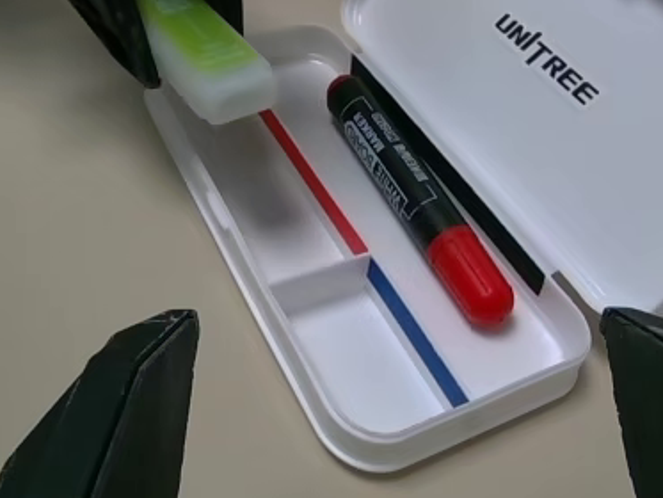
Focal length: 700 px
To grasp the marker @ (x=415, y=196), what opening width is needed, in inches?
Roughly 0.7 inches.

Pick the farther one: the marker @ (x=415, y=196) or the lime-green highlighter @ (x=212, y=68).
The marker.

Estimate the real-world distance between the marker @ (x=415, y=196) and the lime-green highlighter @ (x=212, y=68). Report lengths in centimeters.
Roughly 7.8 centimeters.

